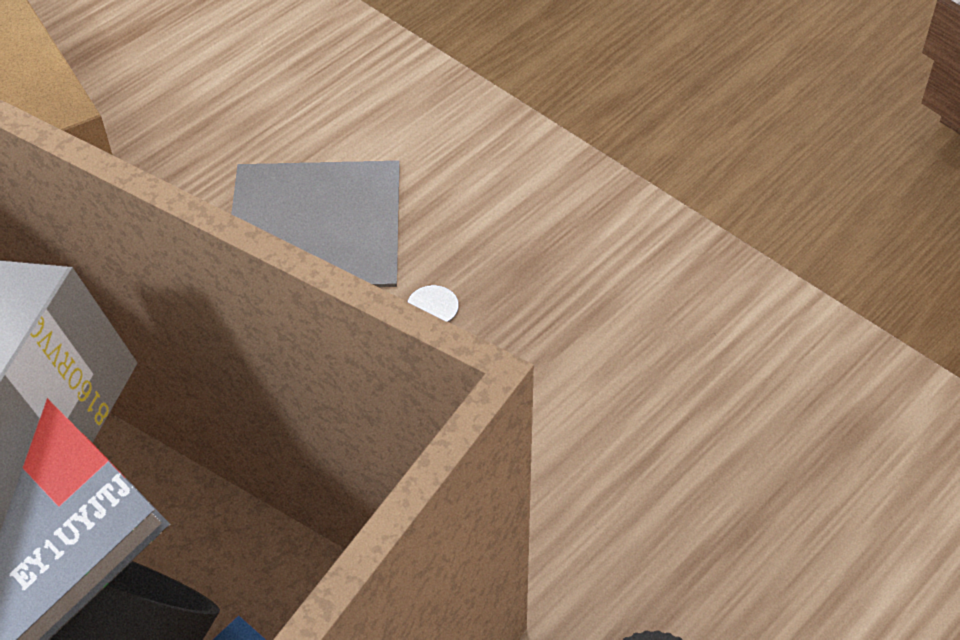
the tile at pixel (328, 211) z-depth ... 0.70 metres
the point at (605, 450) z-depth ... 0.61 metres
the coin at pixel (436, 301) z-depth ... 0.66 metres
